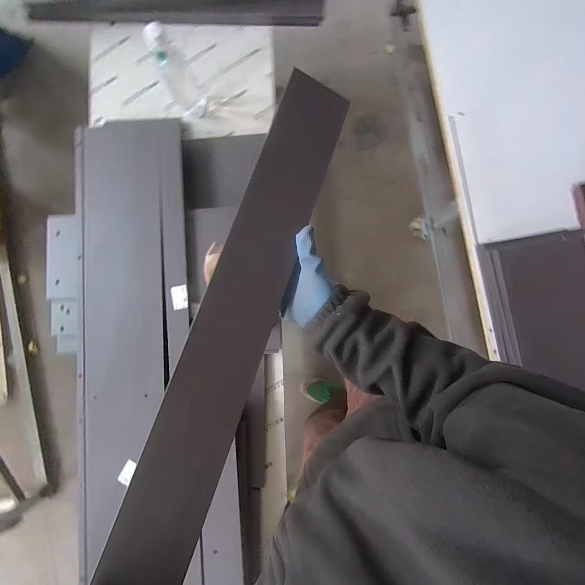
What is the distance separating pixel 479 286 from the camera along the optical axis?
814mm

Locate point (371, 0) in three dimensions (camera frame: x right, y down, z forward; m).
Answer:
(0.354, -1.310, 1.285)

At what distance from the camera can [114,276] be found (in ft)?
2.587

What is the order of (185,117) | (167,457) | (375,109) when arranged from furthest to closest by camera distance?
(375,109) > (185,117) > (167,457)

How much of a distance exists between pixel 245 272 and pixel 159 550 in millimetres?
354

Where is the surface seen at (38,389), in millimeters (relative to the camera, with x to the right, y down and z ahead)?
(-1265, 483, 1409)

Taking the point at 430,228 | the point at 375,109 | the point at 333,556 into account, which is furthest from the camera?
the point at 375,109

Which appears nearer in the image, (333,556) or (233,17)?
(333,556)

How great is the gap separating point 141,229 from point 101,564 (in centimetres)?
71.1

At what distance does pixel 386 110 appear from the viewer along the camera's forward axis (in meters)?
1.346

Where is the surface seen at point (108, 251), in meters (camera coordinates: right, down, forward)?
(-0.517, -0.116, 0.798)

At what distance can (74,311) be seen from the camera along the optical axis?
2.670 ft

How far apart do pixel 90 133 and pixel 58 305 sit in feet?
1.651

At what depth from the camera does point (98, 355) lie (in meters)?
0.766

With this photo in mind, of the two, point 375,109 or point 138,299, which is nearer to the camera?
point 138,299

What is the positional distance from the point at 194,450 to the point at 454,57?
134.7 cm

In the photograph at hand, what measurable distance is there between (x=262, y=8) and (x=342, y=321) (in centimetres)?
110.4

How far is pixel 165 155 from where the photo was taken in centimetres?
81.7

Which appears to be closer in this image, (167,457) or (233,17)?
(167,457)

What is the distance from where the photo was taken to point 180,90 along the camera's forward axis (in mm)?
814

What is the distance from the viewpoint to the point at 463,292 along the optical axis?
1.168 meters

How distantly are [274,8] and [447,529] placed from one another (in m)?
1.278

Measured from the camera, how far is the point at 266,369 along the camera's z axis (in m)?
0.838
